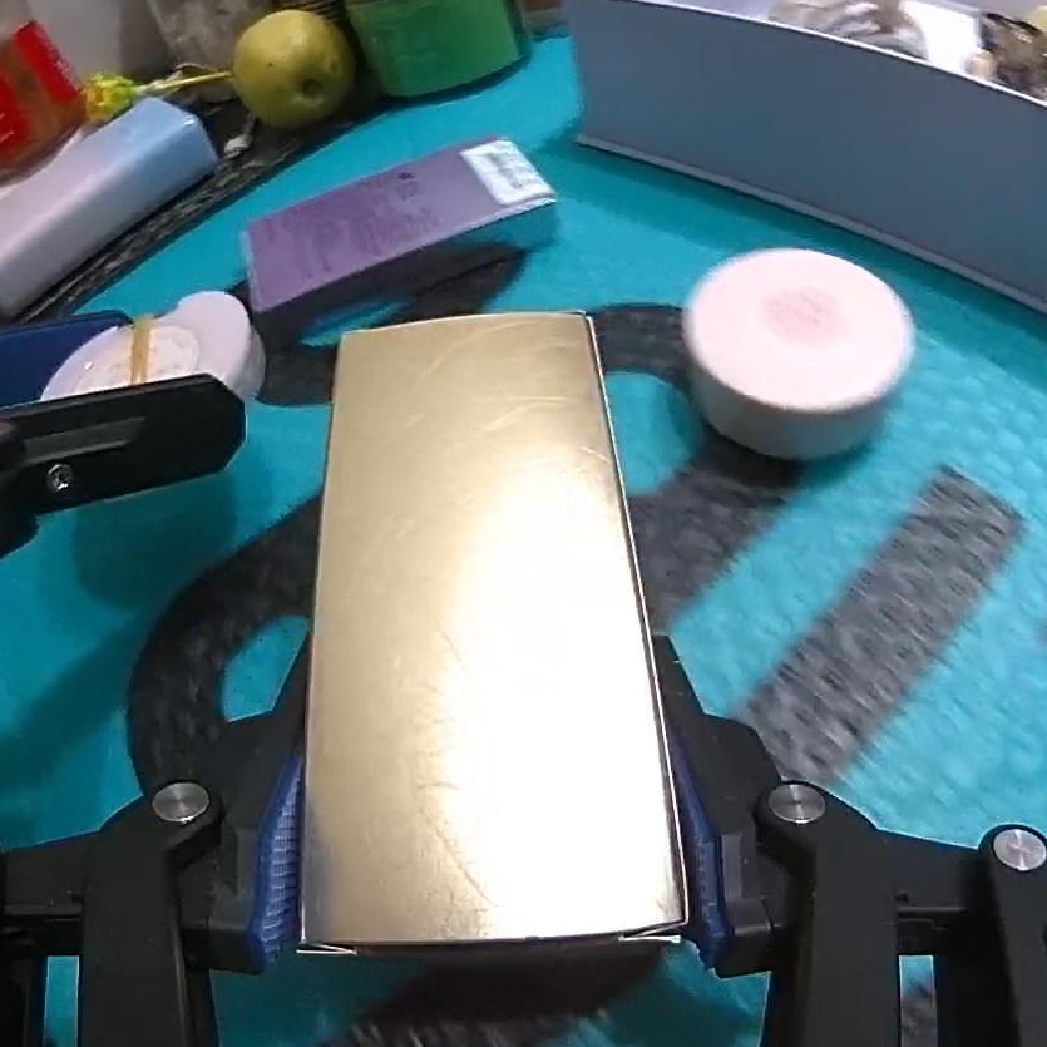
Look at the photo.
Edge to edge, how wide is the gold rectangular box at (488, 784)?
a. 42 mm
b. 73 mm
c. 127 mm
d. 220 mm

a

